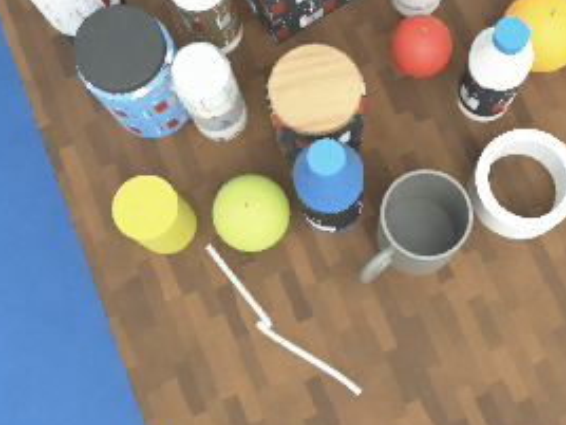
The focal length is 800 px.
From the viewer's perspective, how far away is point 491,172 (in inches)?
31.32

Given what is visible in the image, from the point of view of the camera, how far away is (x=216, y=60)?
70.0 centimetres

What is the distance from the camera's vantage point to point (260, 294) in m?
0.791

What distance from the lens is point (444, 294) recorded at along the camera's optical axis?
77.6 cm

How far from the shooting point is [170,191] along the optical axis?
72.9cm

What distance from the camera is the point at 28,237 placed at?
161.9 cm

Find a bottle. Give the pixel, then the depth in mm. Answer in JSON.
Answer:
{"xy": [495, 68], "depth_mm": 689}

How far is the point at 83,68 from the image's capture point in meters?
0.703

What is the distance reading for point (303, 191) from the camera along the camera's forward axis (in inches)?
26.57

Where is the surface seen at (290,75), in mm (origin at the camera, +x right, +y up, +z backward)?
(7, 119, -692)

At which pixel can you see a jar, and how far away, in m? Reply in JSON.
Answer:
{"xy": [129, 68], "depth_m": 0.699}

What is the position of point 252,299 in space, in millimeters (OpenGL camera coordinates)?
(-29, -84, -785)
